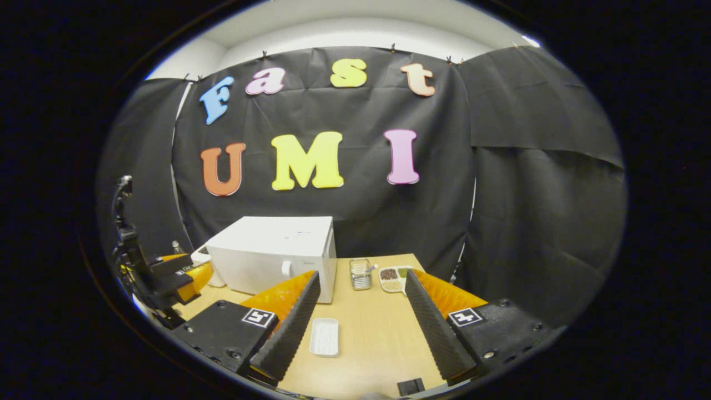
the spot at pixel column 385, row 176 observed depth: 0.852 metres
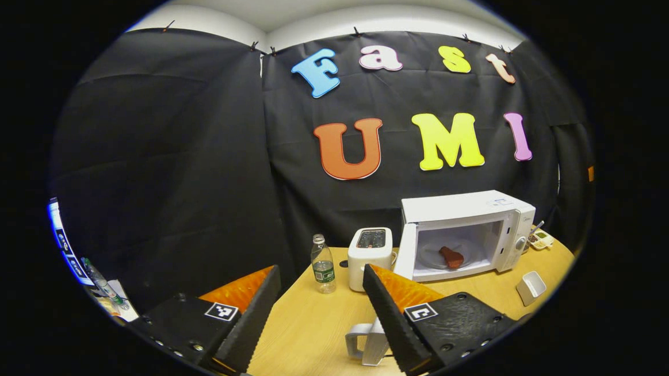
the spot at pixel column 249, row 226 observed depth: 0.672 metres
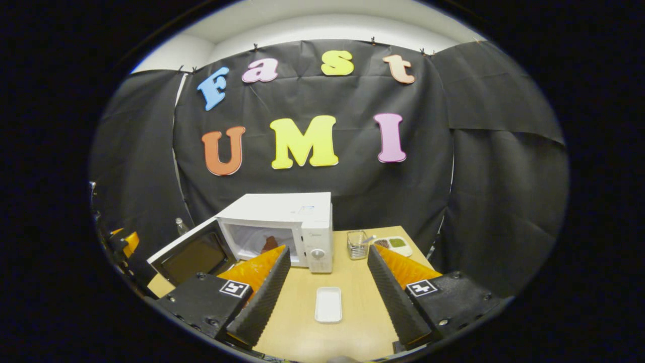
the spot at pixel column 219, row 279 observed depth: 0.065 metres
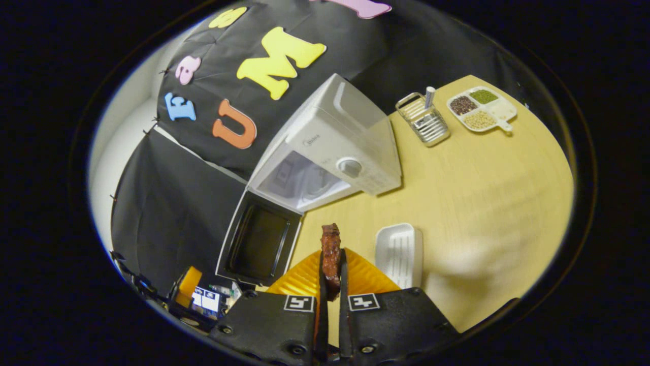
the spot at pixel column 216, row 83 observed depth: 0.506 metres
